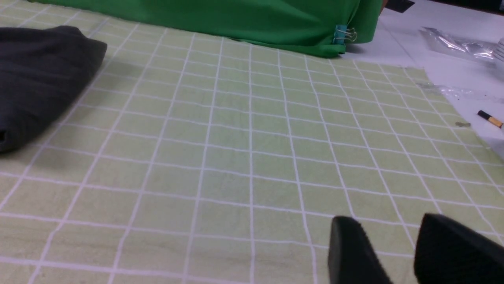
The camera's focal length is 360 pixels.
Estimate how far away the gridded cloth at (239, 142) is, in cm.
42.8
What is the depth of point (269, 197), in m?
0.333
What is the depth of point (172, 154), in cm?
35.5
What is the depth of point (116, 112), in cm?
39.0
